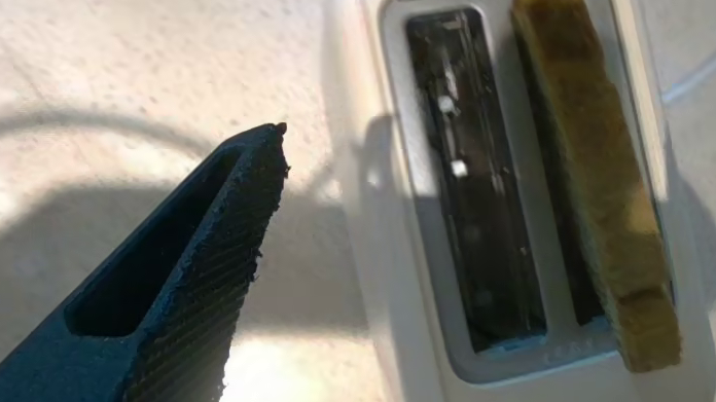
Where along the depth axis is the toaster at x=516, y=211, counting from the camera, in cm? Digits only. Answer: 25.2
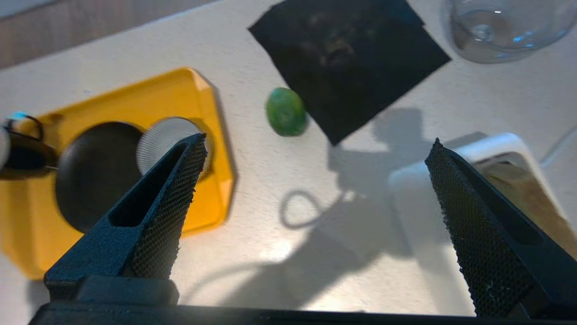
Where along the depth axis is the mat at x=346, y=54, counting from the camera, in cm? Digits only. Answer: 48.8
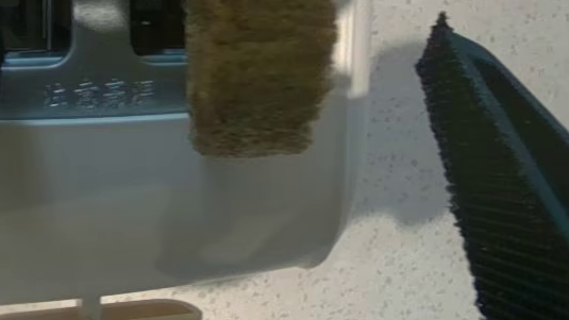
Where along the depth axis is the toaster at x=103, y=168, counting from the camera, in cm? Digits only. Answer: 13.5
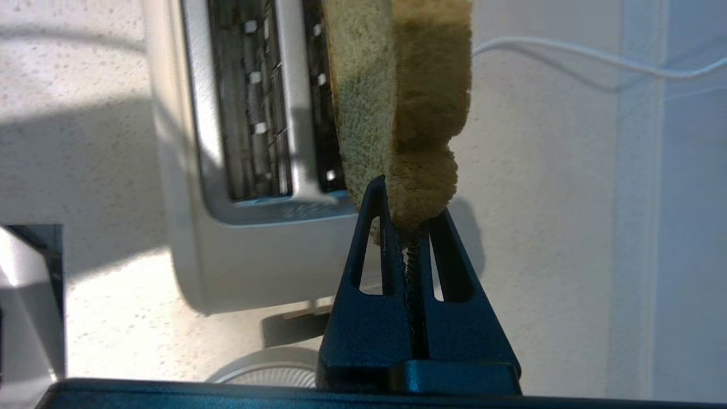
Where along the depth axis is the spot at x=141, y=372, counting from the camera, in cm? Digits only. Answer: 29.7
